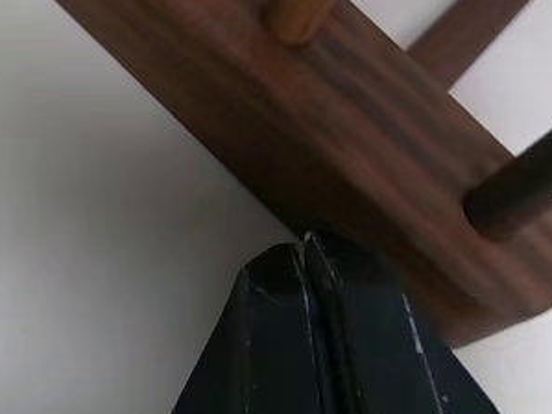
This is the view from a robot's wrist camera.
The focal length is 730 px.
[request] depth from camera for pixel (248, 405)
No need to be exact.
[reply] approximately 6cm
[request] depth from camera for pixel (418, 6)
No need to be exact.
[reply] approximately 15cm
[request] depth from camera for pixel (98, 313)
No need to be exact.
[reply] approximately 10cm
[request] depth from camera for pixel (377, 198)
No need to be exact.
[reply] approximately 9cm
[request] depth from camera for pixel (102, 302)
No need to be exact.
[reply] approximately 10cm
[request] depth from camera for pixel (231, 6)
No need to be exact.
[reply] approximately 10cm
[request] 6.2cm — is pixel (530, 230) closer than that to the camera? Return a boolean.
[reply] false
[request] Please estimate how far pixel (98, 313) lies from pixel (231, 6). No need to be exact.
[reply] approximately 5cm
